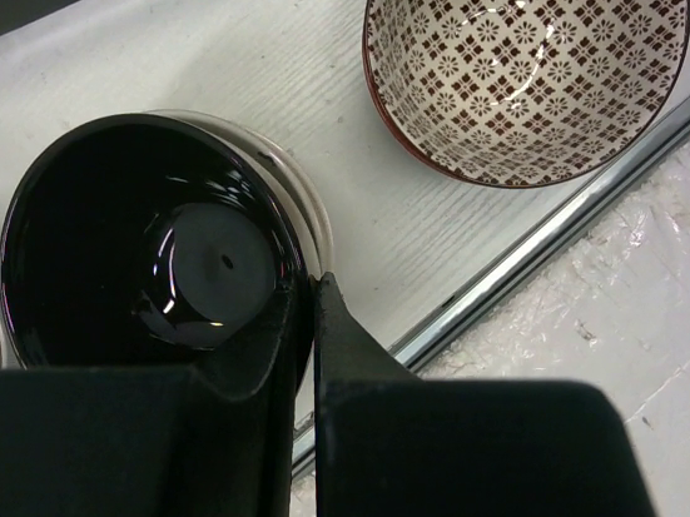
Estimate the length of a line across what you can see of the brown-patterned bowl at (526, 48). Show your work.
Physical size ≈ 11.7 cm
Edge pixels: (365, 55), (684, 55)
Size in the image = 684 - 365 = 319 px
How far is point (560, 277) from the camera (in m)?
0.254
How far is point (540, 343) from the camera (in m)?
0.258
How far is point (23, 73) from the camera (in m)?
0.262
